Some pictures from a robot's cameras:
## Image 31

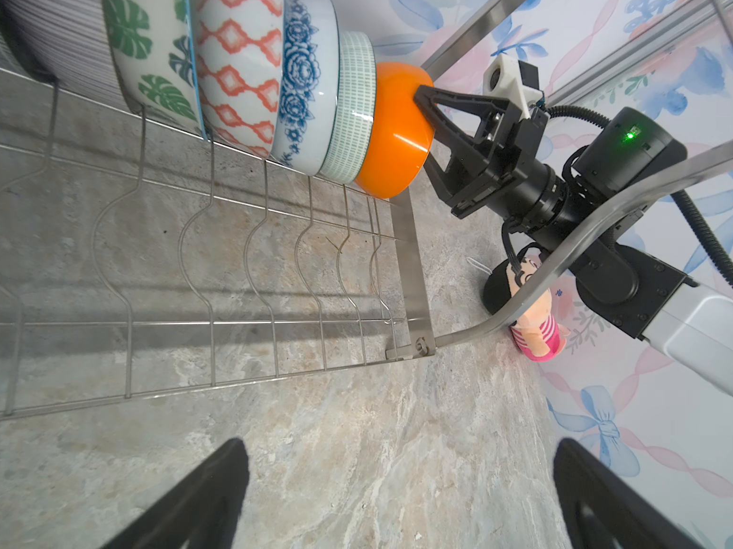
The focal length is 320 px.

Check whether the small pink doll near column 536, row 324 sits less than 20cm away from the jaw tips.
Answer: nope
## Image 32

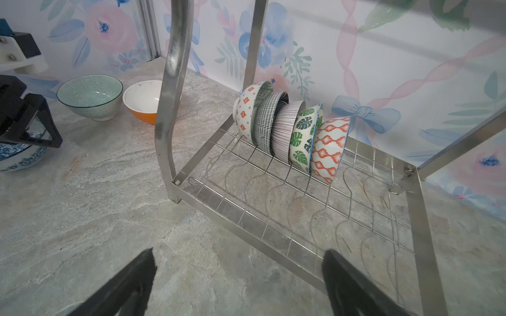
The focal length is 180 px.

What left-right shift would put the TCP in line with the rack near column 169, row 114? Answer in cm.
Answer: left 7.4cm
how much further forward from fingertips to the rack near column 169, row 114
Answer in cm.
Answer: approx. 13.4cm
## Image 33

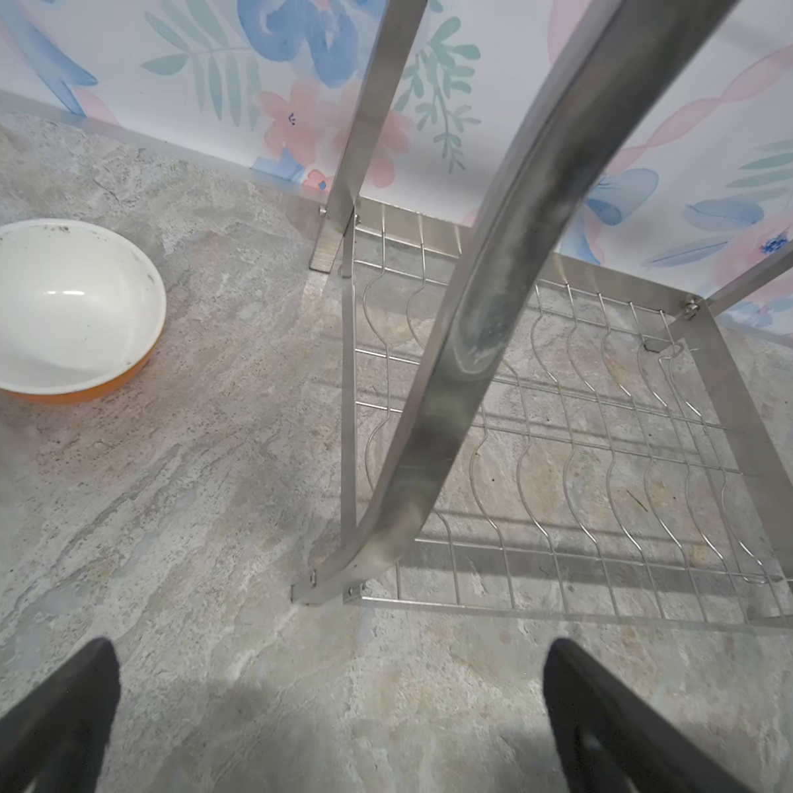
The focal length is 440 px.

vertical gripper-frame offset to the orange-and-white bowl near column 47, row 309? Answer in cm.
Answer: up 1.0cm
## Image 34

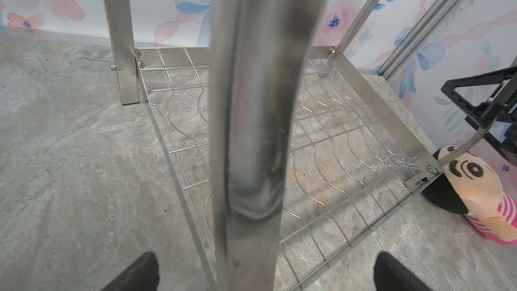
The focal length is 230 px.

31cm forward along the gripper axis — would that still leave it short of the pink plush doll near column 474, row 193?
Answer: nope
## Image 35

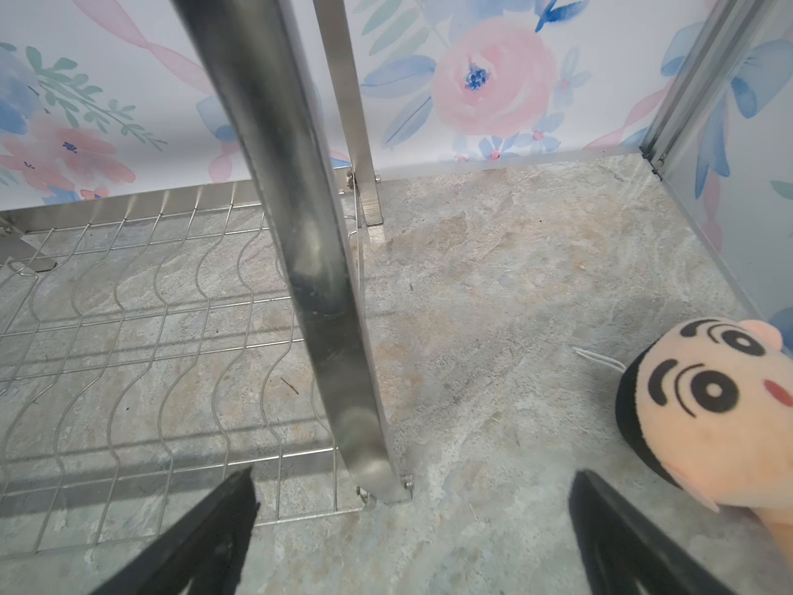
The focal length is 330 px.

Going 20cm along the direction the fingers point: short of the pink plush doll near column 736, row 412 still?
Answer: nope
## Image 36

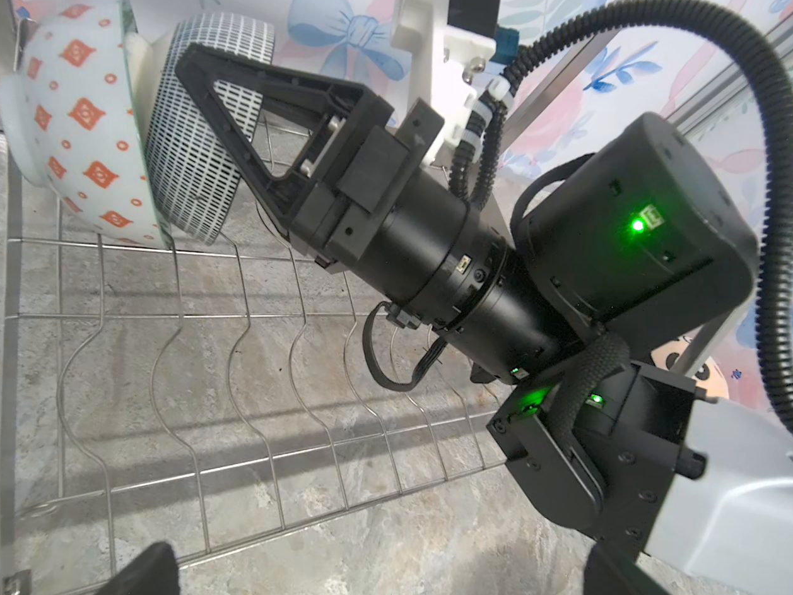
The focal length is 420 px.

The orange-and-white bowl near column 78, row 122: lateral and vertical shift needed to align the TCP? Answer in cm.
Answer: left 12.5cm / up 7.8cm
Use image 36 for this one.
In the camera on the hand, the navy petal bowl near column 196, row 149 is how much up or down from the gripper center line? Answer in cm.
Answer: up 6.6cm
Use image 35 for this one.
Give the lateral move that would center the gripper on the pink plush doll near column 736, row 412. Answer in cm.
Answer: right 17.7cm
